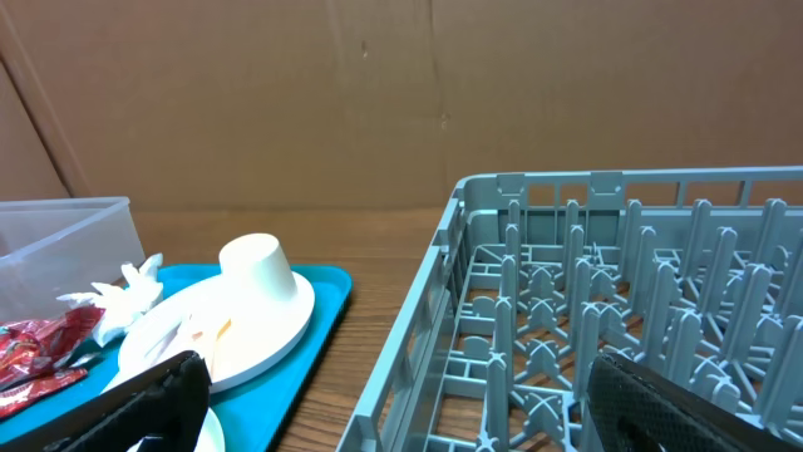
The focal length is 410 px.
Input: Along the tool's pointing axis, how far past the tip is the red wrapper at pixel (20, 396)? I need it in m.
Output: 0.187
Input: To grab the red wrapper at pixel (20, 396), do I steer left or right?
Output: left
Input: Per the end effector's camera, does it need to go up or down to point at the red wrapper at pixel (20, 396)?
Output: down
